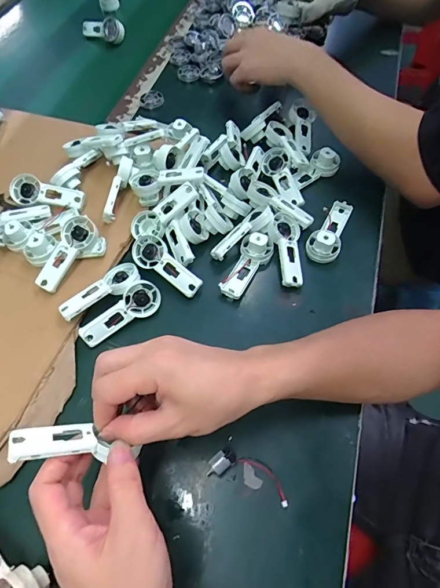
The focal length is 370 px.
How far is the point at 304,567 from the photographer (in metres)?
0.308

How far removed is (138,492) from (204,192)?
353 millimetres

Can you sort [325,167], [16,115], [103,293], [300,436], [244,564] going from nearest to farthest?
[244,564]
[300,436]
[103,293]
[325,167]
[16,115]

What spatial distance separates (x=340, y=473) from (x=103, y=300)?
0.975ft

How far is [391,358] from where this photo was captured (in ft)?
1.046

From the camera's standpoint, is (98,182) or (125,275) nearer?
(125,275)

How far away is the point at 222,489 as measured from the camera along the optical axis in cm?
33.5

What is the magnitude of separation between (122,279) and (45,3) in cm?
94.9

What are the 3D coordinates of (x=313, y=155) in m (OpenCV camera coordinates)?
(0.133, -0.197, 0.526)

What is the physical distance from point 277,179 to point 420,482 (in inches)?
17.46

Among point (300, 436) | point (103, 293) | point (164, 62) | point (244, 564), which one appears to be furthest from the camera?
point (164, 62)

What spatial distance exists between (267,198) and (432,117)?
0.197m

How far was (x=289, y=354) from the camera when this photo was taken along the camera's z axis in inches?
11.75

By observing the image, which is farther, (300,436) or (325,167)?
(325,167)

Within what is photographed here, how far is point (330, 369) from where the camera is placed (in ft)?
1.003

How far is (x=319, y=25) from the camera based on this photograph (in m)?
0.632

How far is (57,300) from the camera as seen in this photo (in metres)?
0.420

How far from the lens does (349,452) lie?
1.137 feet

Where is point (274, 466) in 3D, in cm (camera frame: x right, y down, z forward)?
(5.1, 16.1, 34.6)

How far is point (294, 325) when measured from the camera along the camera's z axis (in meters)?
0.418

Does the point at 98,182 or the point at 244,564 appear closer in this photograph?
the point at 244,564

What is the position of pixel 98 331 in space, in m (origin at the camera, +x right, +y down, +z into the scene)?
(-0.131, 0.041, 0.398)

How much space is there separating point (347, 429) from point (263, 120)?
424 millimetres
